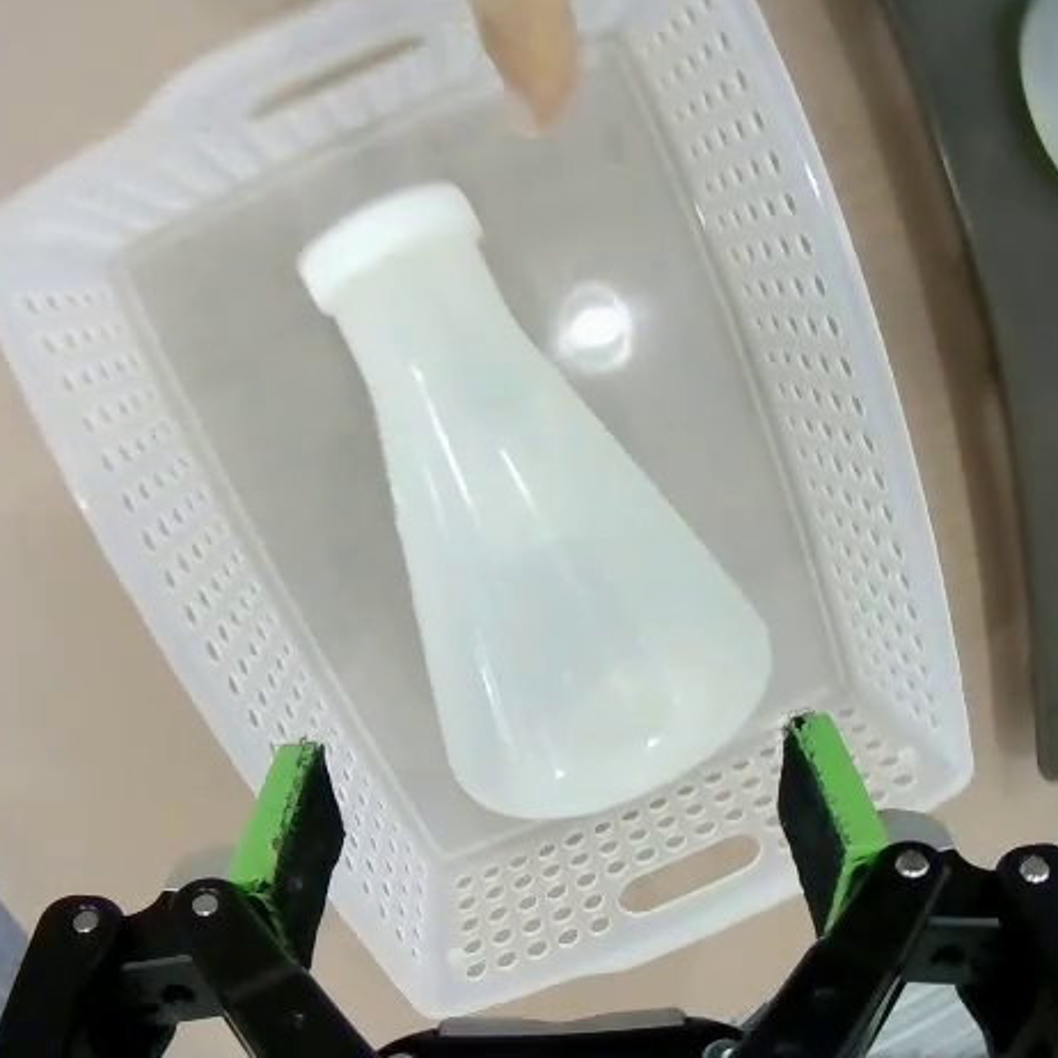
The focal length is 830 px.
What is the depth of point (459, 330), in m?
0.212
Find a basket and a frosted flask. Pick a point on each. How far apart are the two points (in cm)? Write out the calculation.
Basket: pixel (198, 404), depth ≈ 25.8 cm
Frosted flask: pixel (596, 656), depth ≈ 21.0 cm
Offset in the image plane ≈ 14.5 cm
Depth offset = 25.8 - 21.0 = 4.8 cm
Total distance = √(offset in the image plane² + depth offset²) = √(14.5² + 4.8²) = 15.3 cm
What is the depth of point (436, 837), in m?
0.310
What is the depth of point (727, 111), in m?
0.210
